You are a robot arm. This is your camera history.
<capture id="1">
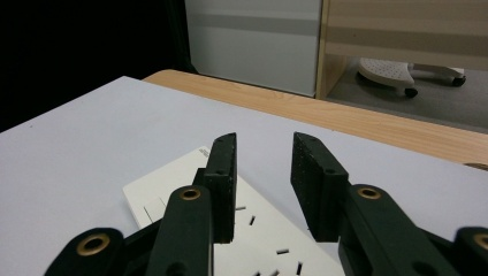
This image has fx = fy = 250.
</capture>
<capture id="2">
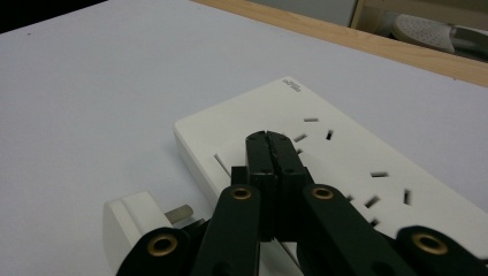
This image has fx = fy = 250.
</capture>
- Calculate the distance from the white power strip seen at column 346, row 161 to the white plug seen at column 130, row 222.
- roughly 93 millimeters
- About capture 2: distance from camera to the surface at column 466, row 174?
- roughly 141 millimeters
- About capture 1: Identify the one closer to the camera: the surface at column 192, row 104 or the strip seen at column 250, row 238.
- the strip seen at column 250, row 238
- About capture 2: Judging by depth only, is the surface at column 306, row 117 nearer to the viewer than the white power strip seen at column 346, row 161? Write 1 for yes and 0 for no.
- 0
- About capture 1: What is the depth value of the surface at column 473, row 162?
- roughly 256 millimeters
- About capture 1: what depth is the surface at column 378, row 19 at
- roughly 1105 millimeters
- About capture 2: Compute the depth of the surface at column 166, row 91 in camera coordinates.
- roughly 198 millimeters
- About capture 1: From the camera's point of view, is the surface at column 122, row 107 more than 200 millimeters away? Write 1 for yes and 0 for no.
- 1
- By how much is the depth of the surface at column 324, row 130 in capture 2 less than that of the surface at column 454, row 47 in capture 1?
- 910 millimeters
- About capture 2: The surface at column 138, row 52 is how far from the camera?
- roughly 243 millimeters
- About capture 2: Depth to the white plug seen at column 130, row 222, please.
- roughly 74 millimeters
